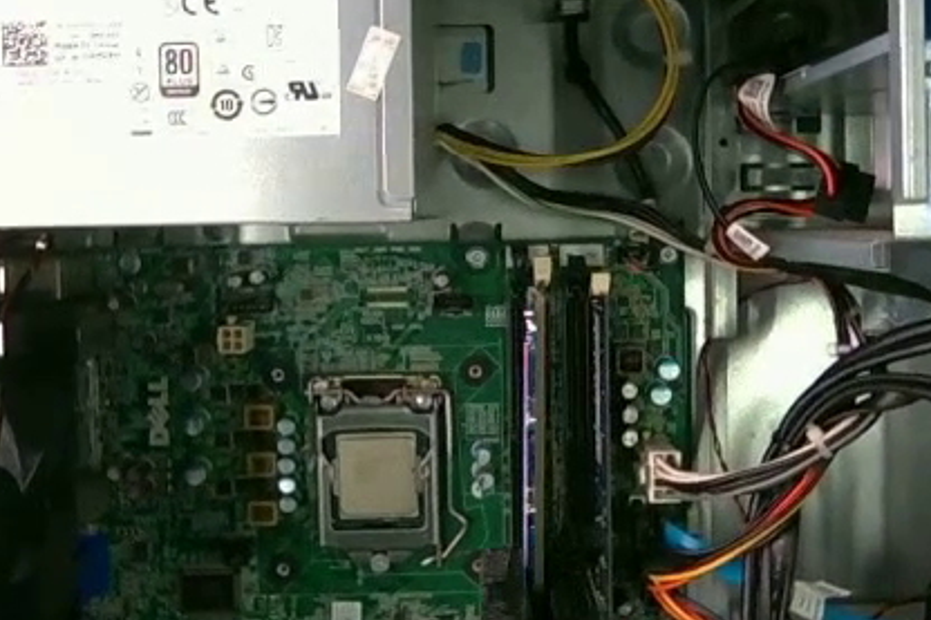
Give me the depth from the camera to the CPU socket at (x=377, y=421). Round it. Roughly 0.33 meters from the viewpoint.
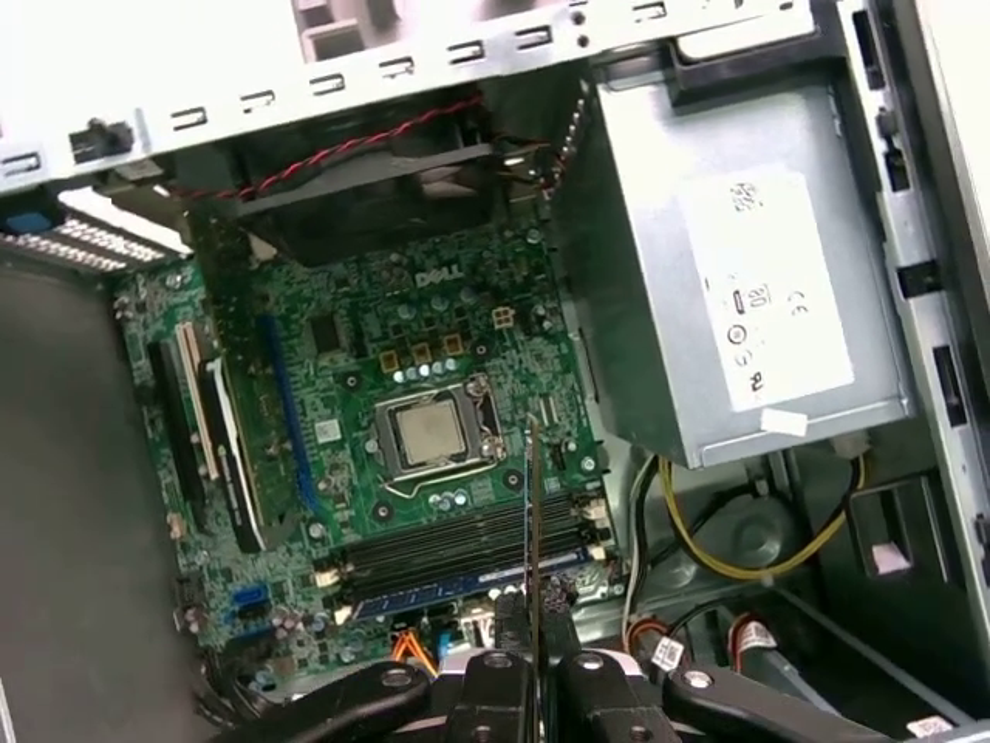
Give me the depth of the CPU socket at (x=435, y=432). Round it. Roughly 0.34 meters from the viewpoint.
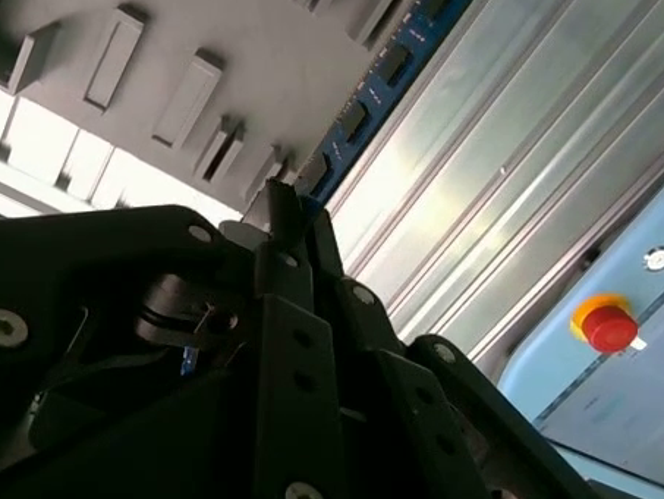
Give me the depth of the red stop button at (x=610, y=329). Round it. Roughly 0.35 meters from the viewpoint.
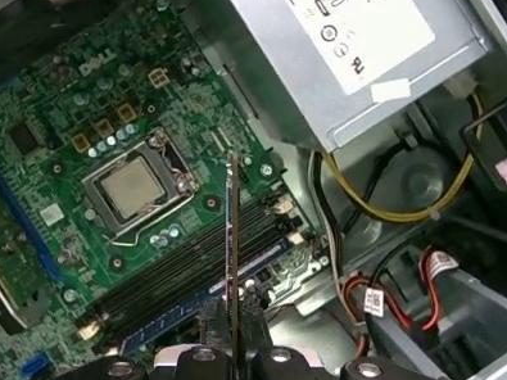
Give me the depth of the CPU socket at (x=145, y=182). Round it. Roughly 0.34 meters from the viewpoint.
